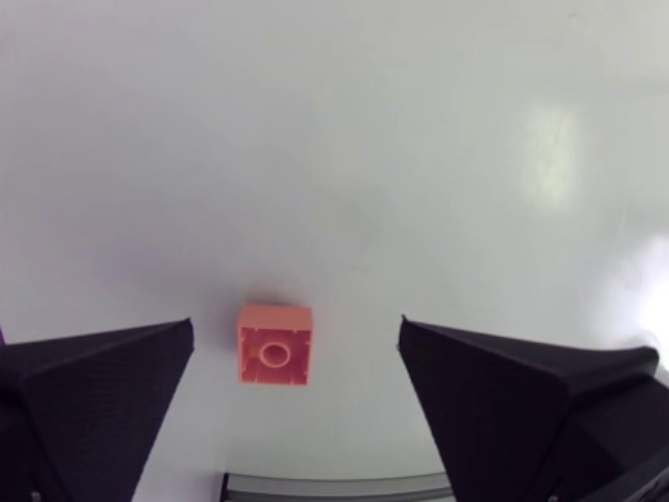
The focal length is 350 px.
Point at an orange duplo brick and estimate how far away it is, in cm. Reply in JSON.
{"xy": [273, 325], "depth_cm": 14.1}
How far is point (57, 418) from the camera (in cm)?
4.3
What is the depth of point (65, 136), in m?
0.139
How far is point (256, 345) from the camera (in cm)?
14.2
